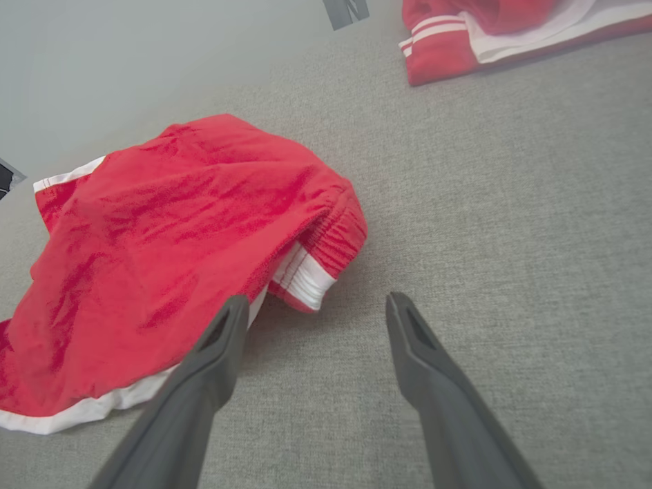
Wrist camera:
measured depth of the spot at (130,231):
18.2 cm
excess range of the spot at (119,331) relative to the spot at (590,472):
7.4 cm
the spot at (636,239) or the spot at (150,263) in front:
The spot at (636,239)
